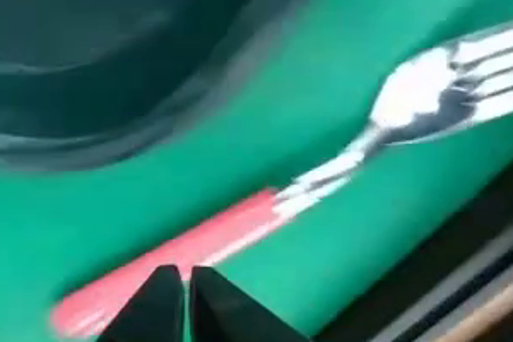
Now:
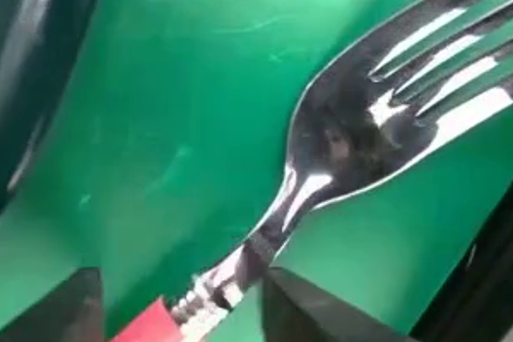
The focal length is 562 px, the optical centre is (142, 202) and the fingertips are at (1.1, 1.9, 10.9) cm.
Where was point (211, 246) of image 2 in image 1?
[308, 159]
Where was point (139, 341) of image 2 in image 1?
[247, 213]
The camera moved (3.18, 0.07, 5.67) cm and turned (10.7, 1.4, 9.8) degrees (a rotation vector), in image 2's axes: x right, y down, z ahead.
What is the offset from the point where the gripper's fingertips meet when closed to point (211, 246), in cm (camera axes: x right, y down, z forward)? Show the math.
Same point in image 1: (308, 159)
Lens distortion: small
With the camera's turn undone = (308, 159) rotated by (-10.7, -1.4, -9.8) degrees = (292, 237)
Parallax in x = 292 - 211 = 81 px
Pixels from centre = 292 - 142 = 150 px
Depth = (focal length * move right - pixels from centre * move ahead) / parallax = (562 * 3.18 - 150 * 5.67) / 81 = (1787.16 - 850.5) / 81 = 936.66 / 81 = 11.6 cm
Right of the camera = (x - centre x) * depth / focal length = (211 - 142) * 11.6 / 562 = 1.4 cm
Down from the camera = (y - centre y) * depth / focal length = (246 - 202) * 11.6 / 562 = 0.9 cm
Offset = (right, down, depth) - fingertips = (1.4, 0.9, 11.6) - (1.1, 1.9, 10.9) = (0.3, -1.0, 0.7) cm
Between the fingers? maybe
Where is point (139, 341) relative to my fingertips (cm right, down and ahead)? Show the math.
Same point in image 1: (247, 213)
Lens distortion: small
With the camera's turn undone = (247, 213) rotated by (-10.7, -1.4, -9.8) degrees = (244, 301)
Parallax in x = 244 - 139 = 105 px
Pixels from centre = 244 - 142 = 102 px
Depth = (focal length * move right - pixels from centre * move ahead) / parallax = (562 * 3.18 - 102 * 5.67) / 105 = (1787.16 - 578.34) / 105 = 1208.82 / 105 = 11.5 cm
Right of the camera = (x - centre x) * depth / focal length = (139 - 142) * 11.5 / 562 = -0.1 cm
Down from the camera = (y - centre y) * depth / focal length = (341 - 202) * 11.5 / 562 = 2.8 cm
Offset = (right, down, depth) - fingertips = (-0.1, 2.8, 11.5) - (1.1, 1.9, 10.9) = (-1.2, 0.9, 0.6) cm
Between the fingers? maybe
